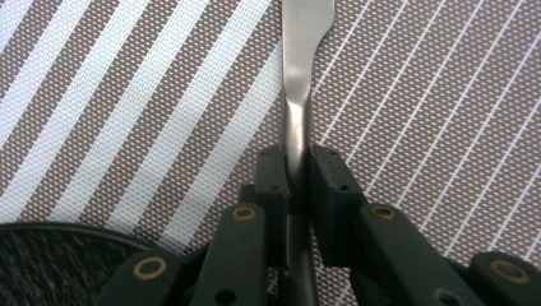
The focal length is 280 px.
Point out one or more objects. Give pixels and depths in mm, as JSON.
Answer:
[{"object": "metal utensil", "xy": [301, 77], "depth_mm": 93}, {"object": "striped placemat", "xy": [158, 101], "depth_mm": 114}]

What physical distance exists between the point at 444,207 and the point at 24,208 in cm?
17.2

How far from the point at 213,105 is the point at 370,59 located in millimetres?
66

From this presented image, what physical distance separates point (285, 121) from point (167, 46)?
62 mm

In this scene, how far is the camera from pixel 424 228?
0.109 m

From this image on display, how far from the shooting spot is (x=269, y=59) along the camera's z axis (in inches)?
4.41

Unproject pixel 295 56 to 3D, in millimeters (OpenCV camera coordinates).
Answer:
(8, -32, 91)

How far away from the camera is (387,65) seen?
0.363 feet

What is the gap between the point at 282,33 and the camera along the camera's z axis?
9.5 cm

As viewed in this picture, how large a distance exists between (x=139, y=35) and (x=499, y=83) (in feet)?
0.482

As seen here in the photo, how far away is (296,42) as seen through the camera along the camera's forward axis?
0.091m

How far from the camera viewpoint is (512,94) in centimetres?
10.8

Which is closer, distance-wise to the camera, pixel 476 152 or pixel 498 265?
pixel 498 265

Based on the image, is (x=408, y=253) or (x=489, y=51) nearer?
(x=408, y=253)

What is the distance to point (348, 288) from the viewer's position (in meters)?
0.104

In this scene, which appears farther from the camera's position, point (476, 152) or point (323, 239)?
point (476, 152)

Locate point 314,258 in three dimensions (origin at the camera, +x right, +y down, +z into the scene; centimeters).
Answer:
(1.4, 3.4, 9.0)

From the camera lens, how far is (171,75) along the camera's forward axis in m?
0.114
